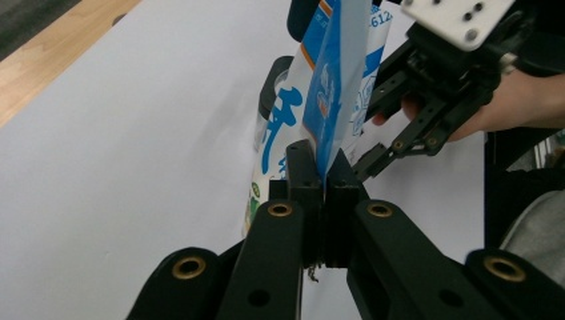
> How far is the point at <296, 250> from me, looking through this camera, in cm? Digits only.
6.1
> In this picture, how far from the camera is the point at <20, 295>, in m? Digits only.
0.224
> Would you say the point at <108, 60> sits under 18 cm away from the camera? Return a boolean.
False
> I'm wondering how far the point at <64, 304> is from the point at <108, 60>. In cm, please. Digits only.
26.7
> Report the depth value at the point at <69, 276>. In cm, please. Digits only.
23.5
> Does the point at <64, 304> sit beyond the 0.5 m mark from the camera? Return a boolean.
False
